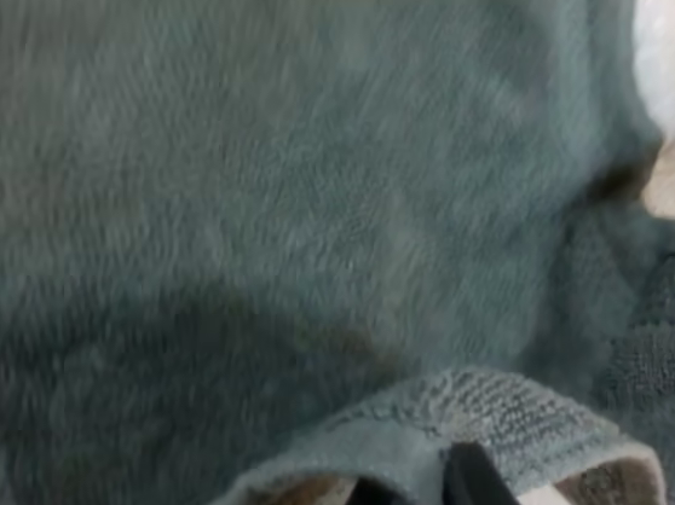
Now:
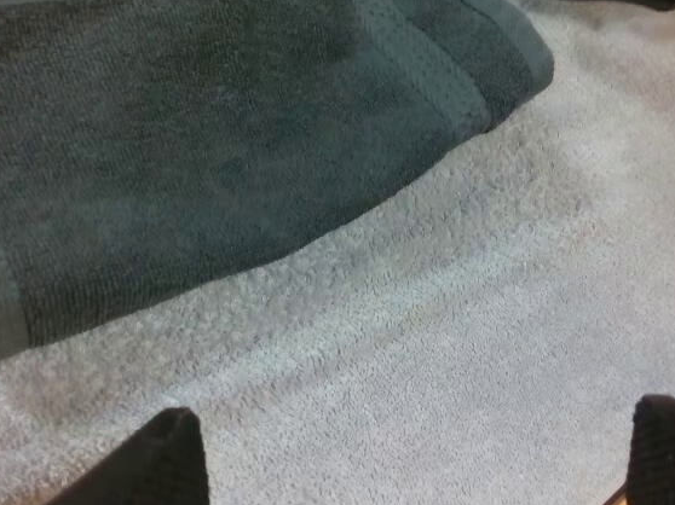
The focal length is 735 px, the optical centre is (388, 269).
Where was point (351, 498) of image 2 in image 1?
out of view
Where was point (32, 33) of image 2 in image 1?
out of view
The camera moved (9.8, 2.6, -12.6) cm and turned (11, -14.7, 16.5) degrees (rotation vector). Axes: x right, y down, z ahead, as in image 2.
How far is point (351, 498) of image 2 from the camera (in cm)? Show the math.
Match in image 1: out of view, so can't triangulate
Depth ≈ 31.3 cm
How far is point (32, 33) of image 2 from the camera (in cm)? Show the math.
Match in image 1: out of view, so can't triangulate
Depth ≈ 28.4 cm
